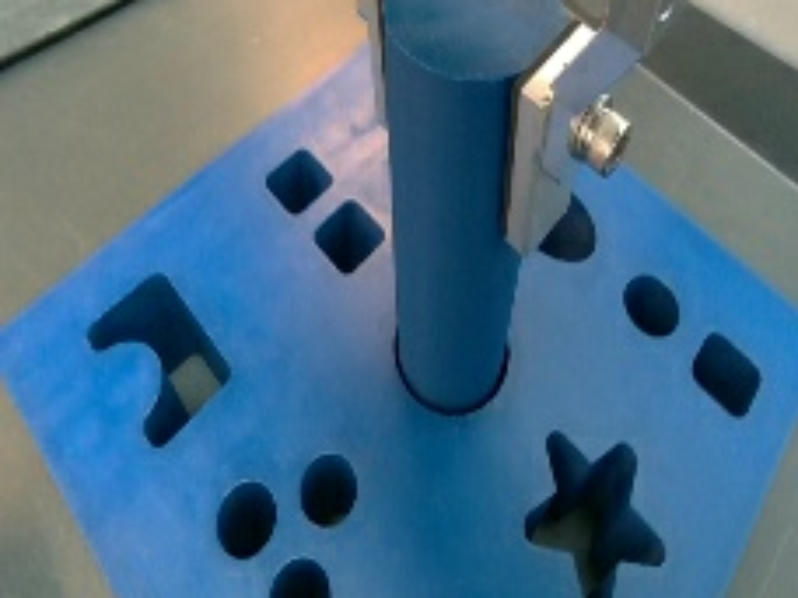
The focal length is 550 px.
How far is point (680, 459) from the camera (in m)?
0.193
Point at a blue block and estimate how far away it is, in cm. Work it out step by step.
Position in the image: (197, 463)
Edges: (56, 288), (725, 582)
Size in pixels = sqrt((725 - 56)^2 + (582 - 288)^2) = 731 px
True size ≈ 25.1 cm
Depth = focal length * true size / size in pixels = 550 * 25.1 / 731 = 18.9 cm
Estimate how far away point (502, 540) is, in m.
0.176
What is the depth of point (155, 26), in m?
0.360
